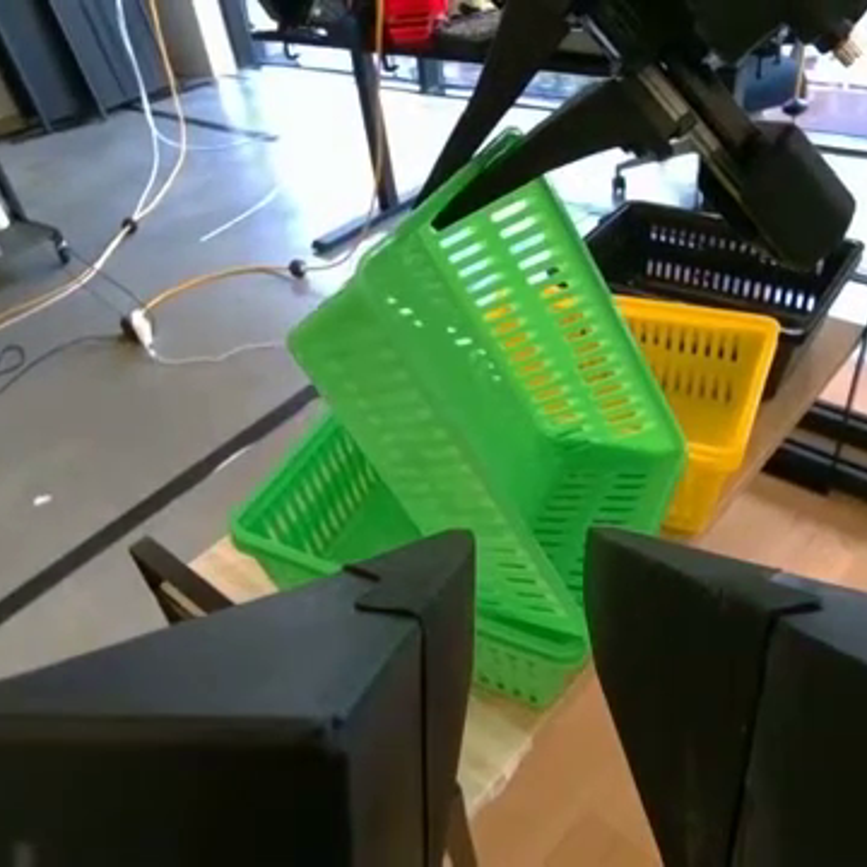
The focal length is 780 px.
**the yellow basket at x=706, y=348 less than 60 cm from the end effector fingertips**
yes

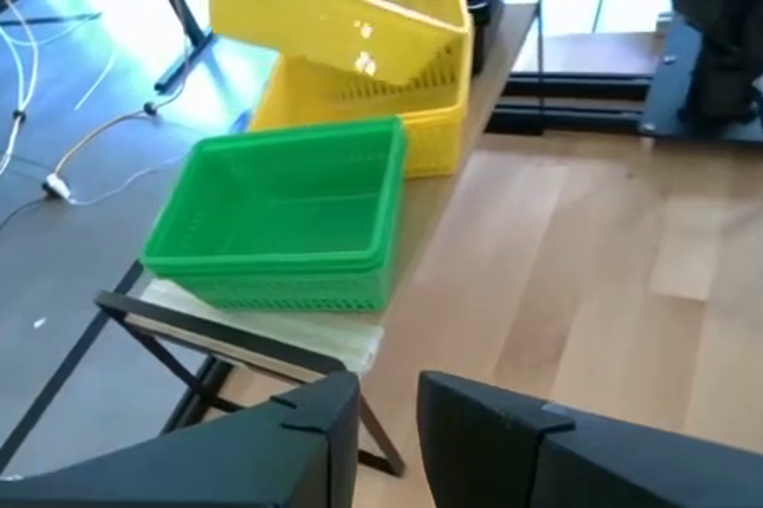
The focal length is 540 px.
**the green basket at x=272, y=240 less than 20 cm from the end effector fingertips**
no

